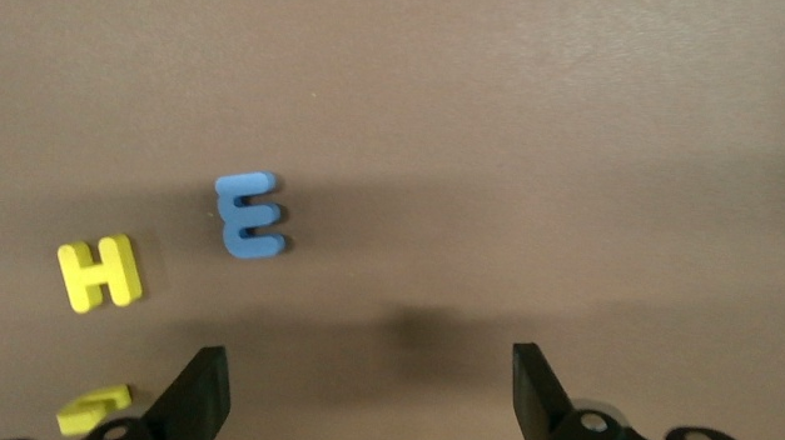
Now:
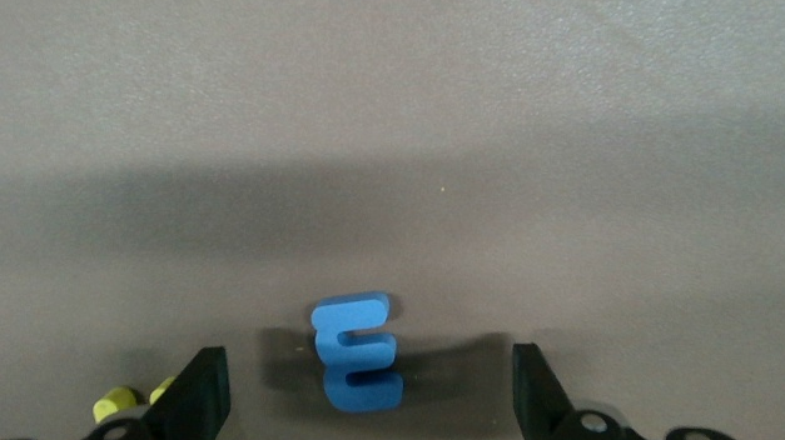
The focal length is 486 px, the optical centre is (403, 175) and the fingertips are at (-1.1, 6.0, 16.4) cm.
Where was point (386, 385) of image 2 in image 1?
[267, 237]
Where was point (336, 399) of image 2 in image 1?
[230, 246]
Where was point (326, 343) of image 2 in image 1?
[225, 205]
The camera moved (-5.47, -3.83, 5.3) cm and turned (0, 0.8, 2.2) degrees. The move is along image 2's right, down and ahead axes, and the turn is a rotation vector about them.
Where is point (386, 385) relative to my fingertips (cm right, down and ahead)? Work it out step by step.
In image 1: (267, 237)
Lens distortion: small
Corrected for the turn = (267, 237) rotated by (0, -0.8, -2.2) degrees = (262, 243)
Shift in y = 243 − 385 = -142 px
Pixels from centre = 243 − 175 = 68 px
Depth = (focal length × move down − pixels from centre × move ahead) / shift = (486 × (-3.83) − 68 × 5.3) / (-142) = (-1861.38 − 360.4) / (-142) = -2221.78 / (-142) = 15.6 cm
Right of the camera = (x − centre x) × depth / focal length = (386 − 403) × 15.6 / 486 = -0.5 cm
Down from the camera = (y − centre y) × depth / focal length = (385 − 175) × 15.6 / 486 = 6.7 cm
Offset = (right, down, depth) − fingertips = (-0.5, 6.7, 15.6) − (-1.1, 6.0, 16.4) = (0.6, 0.7, -0.8) cm
Between the fingers? yes
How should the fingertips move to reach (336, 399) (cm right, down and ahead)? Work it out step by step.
In image 1: (230, 246)
Lens distortion: small
Corrected for the turn = (230, 246) rotated by (0, -0.8, -2.2) degrees = (225, 253)
Shift in y = 253 − 399 = -146 px
Pixels from centre = 253 − 175 = 78 px
Depth = (focal length × move down − pixels from centre × move ahead) / shift = (486 × (-3.83) − 78 × 5.3) / (-146) = (-1861.38 − 413.4) / (-146) = -2274.78 / (-146) = 15.6 cm
Right of the camera = (x − centre x) × depth / focal length = (336 − 403) × 15.6 / 486 = -2.2 cm
Down from the camera = (y − centre y) × depth / focal length = (399 − 175) × 15.6 / 486 = 7.2 cm
Offset = (right, down, depth) − fingertips = (-2.2, 7.2, 15.6) − (-1.1, 6.0, 16.4) = (-1.1, 1.2, -0.8) cm
Between the fingers? maybe
